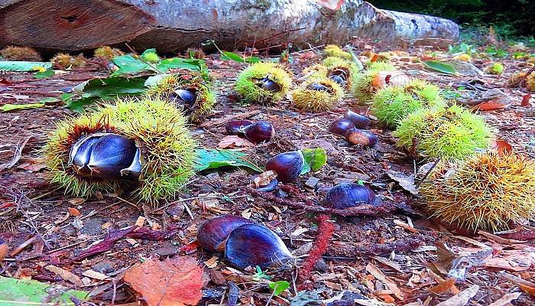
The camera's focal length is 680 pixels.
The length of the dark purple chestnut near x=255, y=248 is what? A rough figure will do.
1 in
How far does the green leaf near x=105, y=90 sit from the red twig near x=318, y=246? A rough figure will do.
9 in
